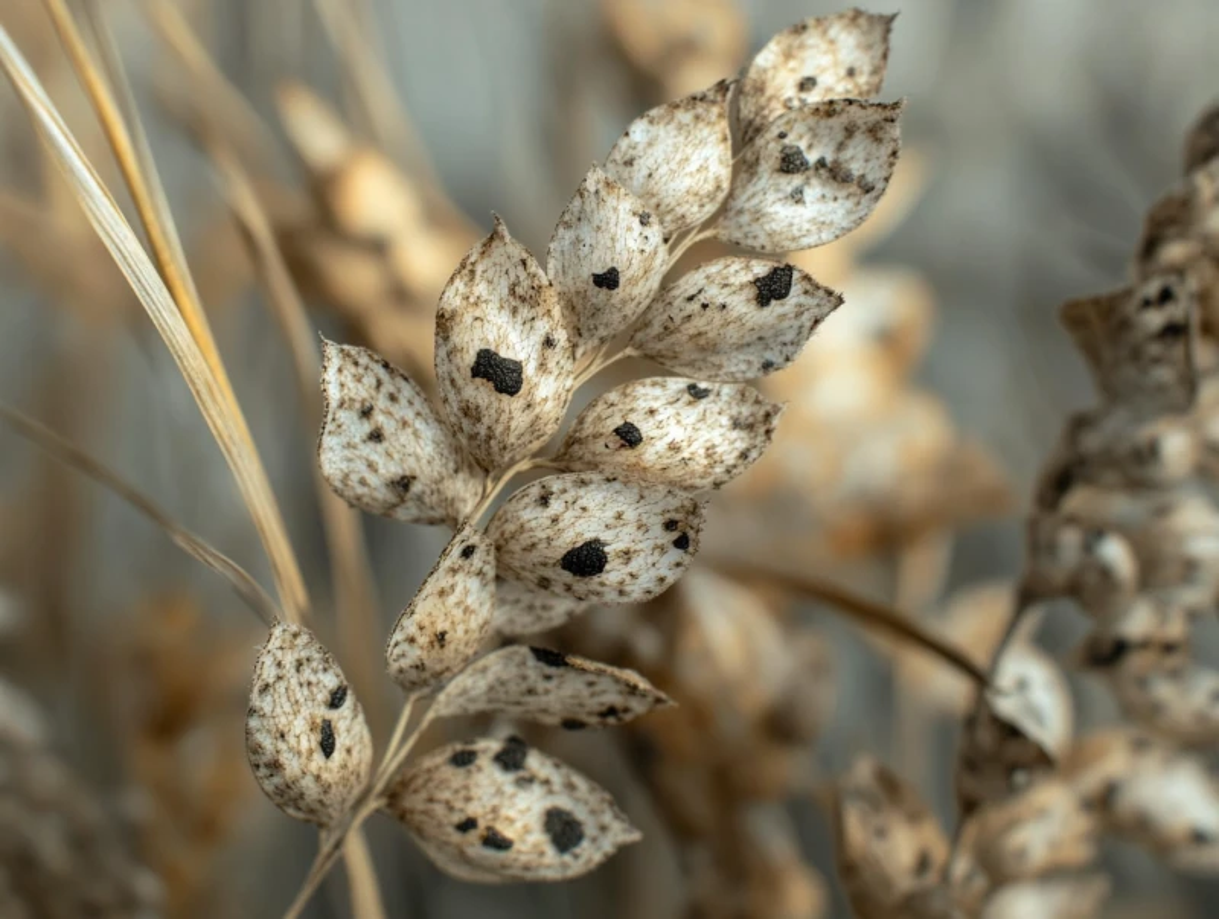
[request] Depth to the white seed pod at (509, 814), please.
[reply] Roughly 9.8 cm.
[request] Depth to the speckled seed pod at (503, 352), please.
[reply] Roughly 9.2 cm.
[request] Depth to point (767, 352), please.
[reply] Roughly 9.6 cm.
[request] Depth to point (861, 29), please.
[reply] Roughly 9.9 cm.
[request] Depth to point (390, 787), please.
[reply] Roughly 10.0 cm.
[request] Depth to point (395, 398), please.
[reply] Roughly 9.4 cm.
